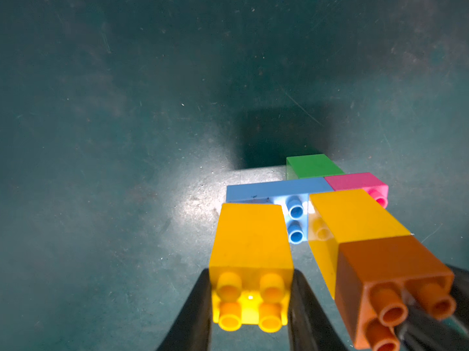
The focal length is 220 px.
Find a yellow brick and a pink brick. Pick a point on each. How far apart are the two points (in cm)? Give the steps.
Yellow brick: pixel (251, 264), depth: about 8.2 cm
Pink brick: pixel (364, 181), depth: about 13.1 cm
Offset in the image plane: about 7.3 cm
Depth offset = 13.1 - 8.2 = 4.9 cm
Distance = sqrt(offset in the image plane^2 + depth offset^2) = sqrt(7.3^2 + 4.9^2) = 8.8 cm
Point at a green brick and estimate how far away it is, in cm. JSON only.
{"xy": [305, 166], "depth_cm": 15.7}
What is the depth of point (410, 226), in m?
0.203
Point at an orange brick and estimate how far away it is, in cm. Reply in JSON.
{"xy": [390, 272], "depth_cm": 7.9}
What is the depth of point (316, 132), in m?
0.169
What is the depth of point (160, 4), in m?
0.138
